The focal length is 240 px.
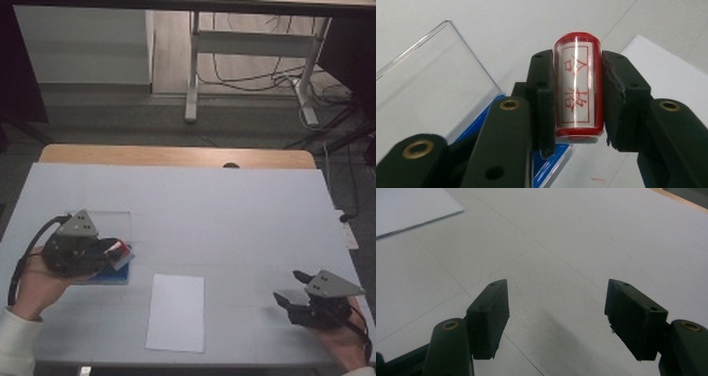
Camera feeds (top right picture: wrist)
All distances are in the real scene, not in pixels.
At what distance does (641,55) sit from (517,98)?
221 millimetres

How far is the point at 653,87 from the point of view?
242 millimetres

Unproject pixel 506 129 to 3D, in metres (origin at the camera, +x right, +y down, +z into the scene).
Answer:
(-0.010, 0.010, 0.069)

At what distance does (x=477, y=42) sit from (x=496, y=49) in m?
0.03

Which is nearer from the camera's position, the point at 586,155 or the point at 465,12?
the point at 586,155

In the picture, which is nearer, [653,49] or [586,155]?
[586,155]

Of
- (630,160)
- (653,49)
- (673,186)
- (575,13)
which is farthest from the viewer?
(575,13)

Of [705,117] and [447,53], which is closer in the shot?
[705,117]

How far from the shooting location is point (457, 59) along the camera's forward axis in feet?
0.89

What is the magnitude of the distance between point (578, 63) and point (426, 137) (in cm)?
6.5

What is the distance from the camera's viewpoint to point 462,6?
1.017ft

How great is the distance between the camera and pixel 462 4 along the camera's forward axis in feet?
1.02

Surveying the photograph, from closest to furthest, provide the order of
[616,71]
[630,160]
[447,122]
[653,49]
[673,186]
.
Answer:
1. [673,186]
2. [616,71]
3. [630,160]
4. [447,122]
5. [653,49]

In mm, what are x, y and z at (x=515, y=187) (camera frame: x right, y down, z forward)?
(-6, 20, 51)

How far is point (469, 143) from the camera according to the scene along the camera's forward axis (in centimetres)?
7.8

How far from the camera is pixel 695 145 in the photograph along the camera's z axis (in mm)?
59

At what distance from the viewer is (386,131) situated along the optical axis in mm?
237

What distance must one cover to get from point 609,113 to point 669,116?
28mm

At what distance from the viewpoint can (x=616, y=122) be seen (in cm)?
8.7

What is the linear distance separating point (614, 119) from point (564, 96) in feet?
0.08

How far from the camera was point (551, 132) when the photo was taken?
8.9 cm

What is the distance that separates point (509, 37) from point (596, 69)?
0.650ft

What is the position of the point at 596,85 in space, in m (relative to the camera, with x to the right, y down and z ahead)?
(0.024, -0.004, 0.102)
